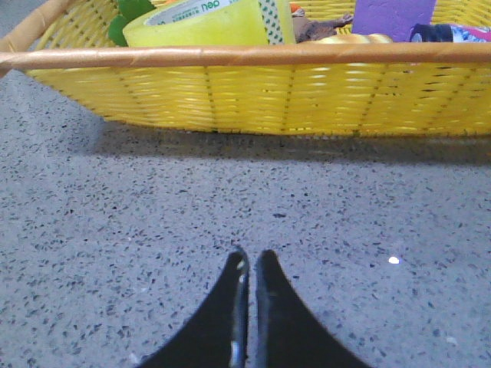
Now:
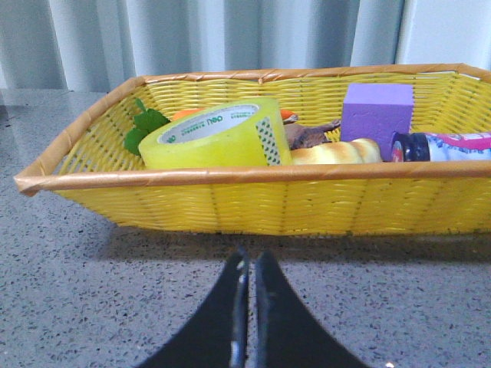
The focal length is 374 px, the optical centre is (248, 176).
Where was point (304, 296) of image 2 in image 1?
[306, 193]
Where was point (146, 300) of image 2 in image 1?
[137, 195]
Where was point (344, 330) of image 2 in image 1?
[347, 226]
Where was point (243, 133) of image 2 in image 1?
[244, 9]
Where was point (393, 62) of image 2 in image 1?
out of view
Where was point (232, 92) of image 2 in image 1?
out of view
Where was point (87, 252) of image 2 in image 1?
[72, 147]
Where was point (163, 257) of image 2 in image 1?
[154, 154]
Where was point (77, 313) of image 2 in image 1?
[62, 206]
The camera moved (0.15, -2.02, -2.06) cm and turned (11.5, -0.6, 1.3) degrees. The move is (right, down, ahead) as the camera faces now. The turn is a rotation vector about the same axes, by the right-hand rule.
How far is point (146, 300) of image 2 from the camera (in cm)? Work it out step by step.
Match in image 1: (137, 195)
Lens distortion: small
Corrected for the turn = (137, 195) rotated by (-11.5, 0.6, -1.3) degrees = (139, 274)
Parallax in y = 274 - 300 = -26 px
Pixels from centre = 274 - 176 = 98 px
Depth = (focal length * move down - pixels from centre * move ahead) / parallax = (374 * (-2.02) - 98 * (-2.06)) / (-26) = (-755.48 - (-201.88)) / (-26) = -553.6 / (-26) = 21.3 cm
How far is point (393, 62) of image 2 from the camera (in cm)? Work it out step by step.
Match in image 1: out of view, so can't triangulate
Depth by eye ~ 62.6 cm
